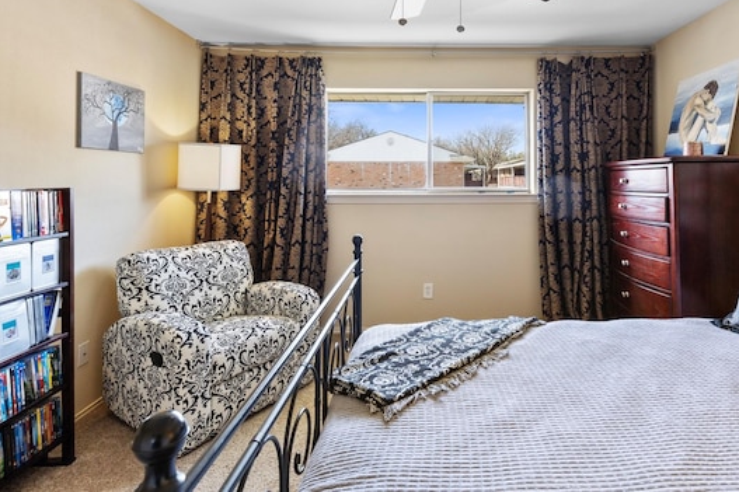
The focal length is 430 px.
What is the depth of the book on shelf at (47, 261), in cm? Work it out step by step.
Opposite edges: (45, 239), (45, 288)
Real size ≈ 21.4 cm
Size in the image = 288 − 239 = 49 px
Distance = focal length × real size ÷ size in the image = 430 × 21.4 ÷ 49 = 187.8 cm
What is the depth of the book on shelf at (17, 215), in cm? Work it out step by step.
Opposite edges: (15, 190), (17, 239)
Real size ≈ 20.0 cm
Size in the image = √((17 − 15)² + (239 − 190)²) = 49 px
Distance = focal length × real size ÷ size in the image = 430 × 20.0 ÷ 49 = 175.5 cm
